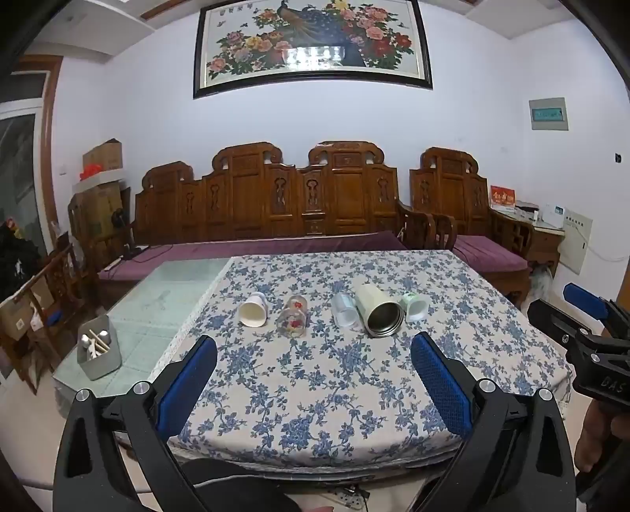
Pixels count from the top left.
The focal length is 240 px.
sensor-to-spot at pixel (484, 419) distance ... 0.05 meters.
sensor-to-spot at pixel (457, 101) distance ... 1.31 meters.
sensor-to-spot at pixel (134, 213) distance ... 1.69 meters.
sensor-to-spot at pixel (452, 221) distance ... 1.05 meters.
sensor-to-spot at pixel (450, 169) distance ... 1.50 meters.
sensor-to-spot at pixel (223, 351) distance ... 0.50 meters.
